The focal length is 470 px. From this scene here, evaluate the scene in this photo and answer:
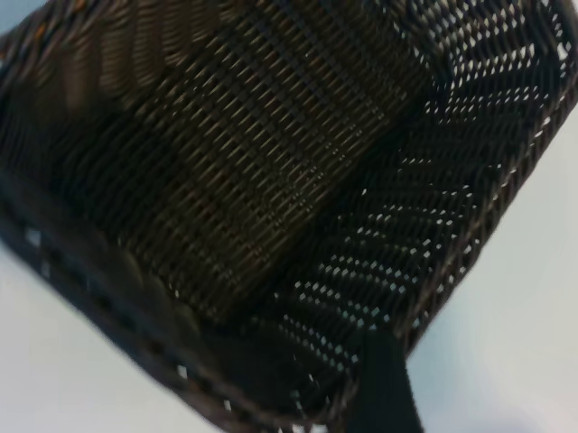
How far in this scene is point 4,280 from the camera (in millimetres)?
196

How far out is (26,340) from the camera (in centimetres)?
19.7

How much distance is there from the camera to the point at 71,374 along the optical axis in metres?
0.20
